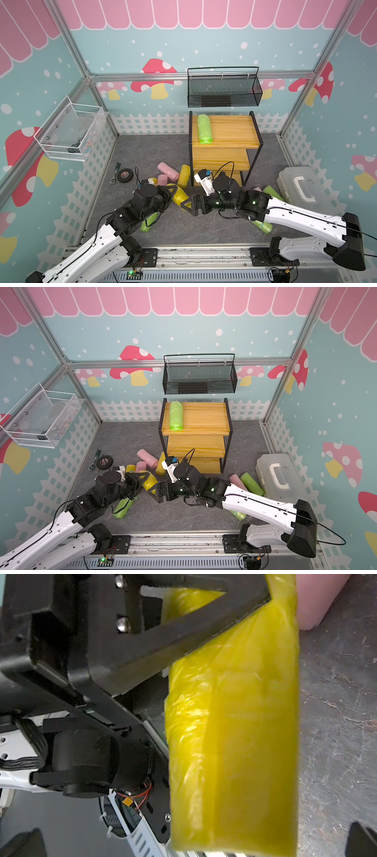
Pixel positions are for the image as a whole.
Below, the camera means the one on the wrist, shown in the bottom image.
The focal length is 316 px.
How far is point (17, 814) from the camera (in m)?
0.651
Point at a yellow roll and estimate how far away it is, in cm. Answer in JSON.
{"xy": [234, 722], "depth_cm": 11.6}
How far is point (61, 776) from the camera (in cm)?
32.4
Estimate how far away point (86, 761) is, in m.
0.334
